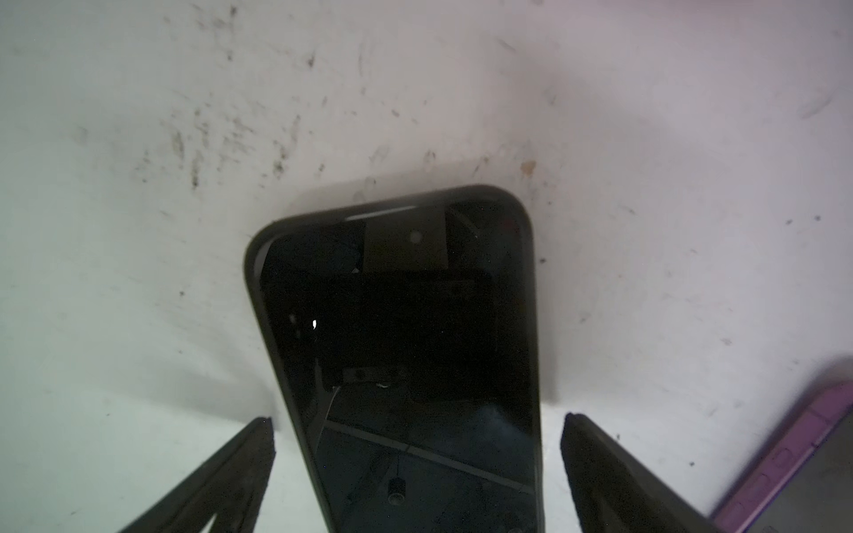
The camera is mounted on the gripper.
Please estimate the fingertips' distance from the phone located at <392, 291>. 44 mm
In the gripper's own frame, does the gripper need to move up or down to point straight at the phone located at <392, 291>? up
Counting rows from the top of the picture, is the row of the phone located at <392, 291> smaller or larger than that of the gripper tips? smaller
